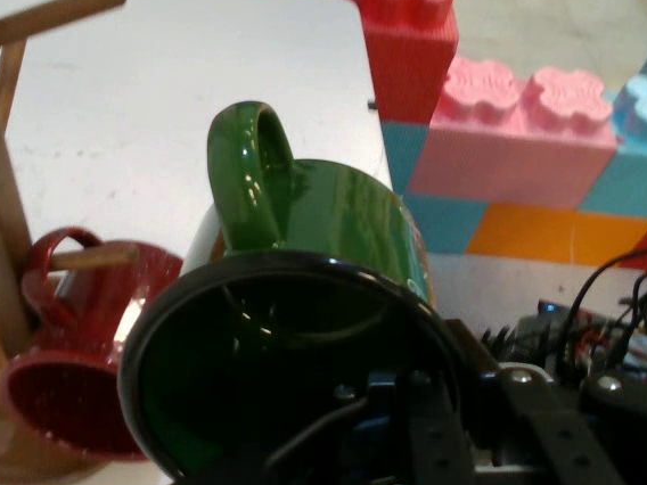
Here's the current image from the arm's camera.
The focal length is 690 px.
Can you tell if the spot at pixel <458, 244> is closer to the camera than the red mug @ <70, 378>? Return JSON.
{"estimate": false}

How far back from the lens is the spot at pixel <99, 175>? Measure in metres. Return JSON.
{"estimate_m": 0.586}

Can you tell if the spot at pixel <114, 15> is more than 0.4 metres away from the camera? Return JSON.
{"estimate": true}

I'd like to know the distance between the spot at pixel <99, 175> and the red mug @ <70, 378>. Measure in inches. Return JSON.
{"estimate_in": 8.8}

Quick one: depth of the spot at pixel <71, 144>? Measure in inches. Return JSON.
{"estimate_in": 23.8}

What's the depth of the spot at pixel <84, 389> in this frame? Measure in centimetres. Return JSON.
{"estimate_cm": 42.0}

